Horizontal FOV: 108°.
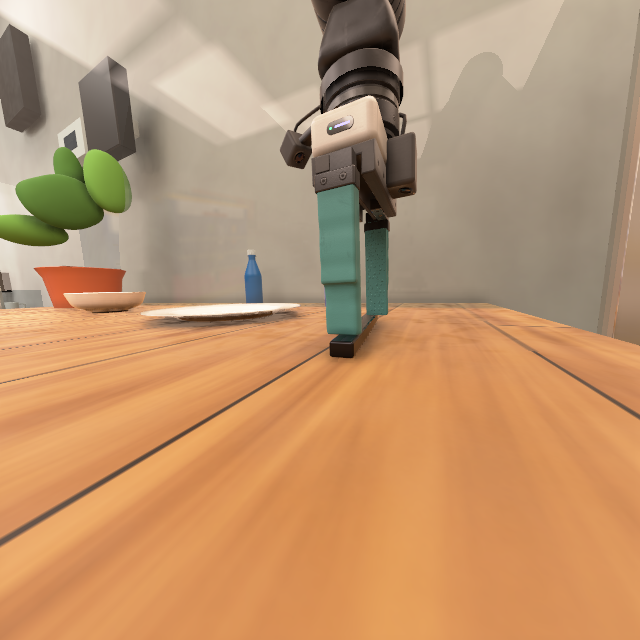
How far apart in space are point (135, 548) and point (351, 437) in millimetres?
50

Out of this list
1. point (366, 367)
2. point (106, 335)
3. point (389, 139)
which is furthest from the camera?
point (106, 335)

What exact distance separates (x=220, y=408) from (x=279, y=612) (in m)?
0.064

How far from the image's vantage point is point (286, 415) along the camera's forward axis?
0.263 feet

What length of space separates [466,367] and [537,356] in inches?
2.18

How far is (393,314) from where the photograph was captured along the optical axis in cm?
38.0

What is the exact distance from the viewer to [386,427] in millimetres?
72

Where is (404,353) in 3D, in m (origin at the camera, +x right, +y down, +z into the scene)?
(0.056, 0.022, 0.152)

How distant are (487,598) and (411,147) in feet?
0.735

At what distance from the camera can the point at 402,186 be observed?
184 millimetres

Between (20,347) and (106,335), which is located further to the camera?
(106,335)

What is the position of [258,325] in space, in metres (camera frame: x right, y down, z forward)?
(-0.080, 0.007, 0.296)

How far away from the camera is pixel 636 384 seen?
9.7 cm

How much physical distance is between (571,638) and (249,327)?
28.1 centimetres

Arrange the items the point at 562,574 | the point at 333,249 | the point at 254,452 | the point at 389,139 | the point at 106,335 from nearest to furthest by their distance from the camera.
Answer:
the point at 562,574 → the point at 254,452 → the point at 333,249 → the point at 389,139 → the point at 106,335

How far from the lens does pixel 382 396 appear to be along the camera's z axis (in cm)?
9.2

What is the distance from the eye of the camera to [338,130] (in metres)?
0.154

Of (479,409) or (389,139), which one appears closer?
(479,409)

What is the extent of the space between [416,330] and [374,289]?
0.223 feet

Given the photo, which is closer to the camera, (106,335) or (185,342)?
(185,342)

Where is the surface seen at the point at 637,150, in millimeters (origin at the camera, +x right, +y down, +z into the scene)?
(456, -243, 328)

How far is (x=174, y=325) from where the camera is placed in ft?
1.039

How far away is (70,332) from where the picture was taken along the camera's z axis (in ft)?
0.915
